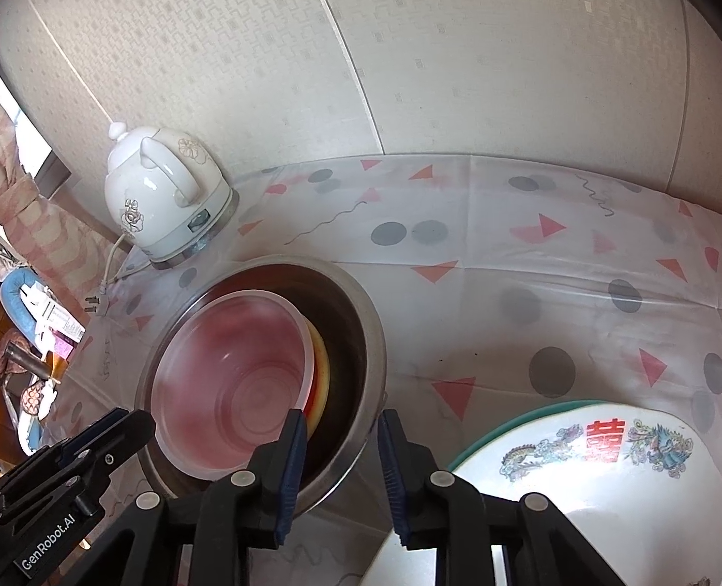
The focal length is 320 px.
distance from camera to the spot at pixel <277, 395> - 198 mm
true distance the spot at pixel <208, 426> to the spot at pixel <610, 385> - 260 mm
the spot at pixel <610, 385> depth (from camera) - 145 mm
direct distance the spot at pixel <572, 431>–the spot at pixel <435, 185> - 253 mm
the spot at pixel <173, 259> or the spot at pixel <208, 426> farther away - The spot at pixel <173, 259>
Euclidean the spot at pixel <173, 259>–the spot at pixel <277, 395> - 259 mm
